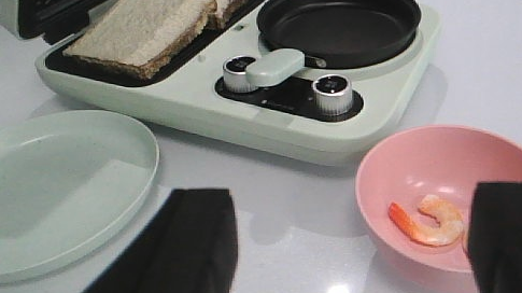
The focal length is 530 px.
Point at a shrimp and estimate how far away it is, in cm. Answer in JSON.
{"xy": [435, 207], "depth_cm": 39.1}
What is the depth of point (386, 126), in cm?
41.5
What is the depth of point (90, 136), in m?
0.49
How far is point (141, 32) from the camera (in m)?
0.51
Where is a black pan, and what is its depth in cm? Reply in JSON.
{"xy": [349, 24], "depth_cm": 56.1}
